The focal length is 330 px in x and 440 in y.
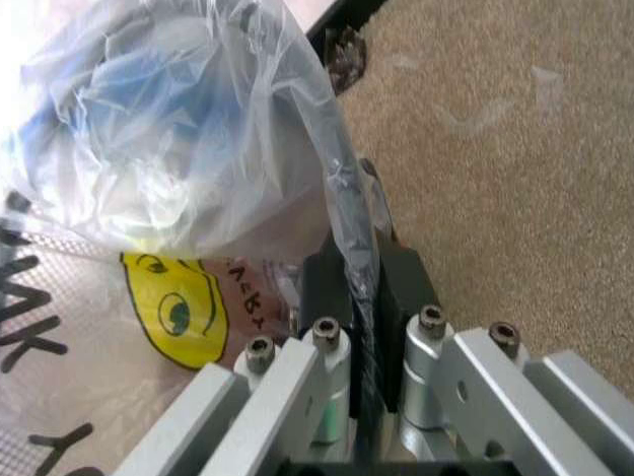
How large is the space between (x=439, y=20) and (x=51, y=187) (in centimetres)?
39.4

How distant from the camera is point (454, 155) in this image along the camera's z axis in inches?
14.04

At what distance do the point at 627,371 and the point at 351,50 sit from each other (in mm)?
380

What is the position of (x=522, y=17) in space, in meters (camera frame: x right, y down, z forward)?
(0.210, -0.168, 0.336)

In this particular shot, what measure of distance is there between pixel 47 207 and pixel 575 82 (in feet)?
1.37

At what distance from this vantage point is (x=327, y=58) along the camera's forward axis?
457 mm

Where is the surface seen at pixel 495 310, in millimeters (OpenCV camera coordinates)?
(169, 51, 312)

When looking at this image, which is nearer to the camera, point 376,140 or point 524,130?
point 524,130

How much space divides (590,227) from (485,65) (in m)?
0.16

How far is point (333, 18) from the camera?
429 mm

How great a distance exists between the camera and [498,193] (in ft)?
1.07

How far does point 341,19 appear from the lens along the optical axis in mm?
432

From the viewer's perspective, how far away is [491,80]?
1.132 ft

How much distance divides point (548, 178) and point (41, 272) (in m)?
0.39

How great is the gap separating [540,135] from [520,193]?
0.146 ft

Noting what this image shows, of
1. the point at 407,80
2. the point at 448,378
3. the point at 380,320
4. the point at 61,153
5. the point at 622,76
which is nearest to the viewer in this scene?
the point at 448,378

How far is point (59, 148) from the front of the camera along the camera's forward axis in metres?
0.17

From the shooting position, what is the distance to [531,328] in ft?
0.96

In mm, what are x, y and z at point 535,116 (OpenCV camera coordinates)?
(210, -88, 317)

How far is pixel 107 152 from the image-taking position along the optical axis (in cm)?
16.5

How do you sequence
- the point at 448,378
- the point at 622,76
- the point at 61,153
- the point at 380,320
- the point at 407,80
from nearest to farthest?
the point at 448,378
the point at 380,320
the point at 61,153
the point at 622,76
the point at 407,80

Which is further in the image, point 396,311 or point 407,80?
point 407,80

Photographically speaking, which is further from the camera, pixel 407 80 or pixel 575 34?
pixel 407 80
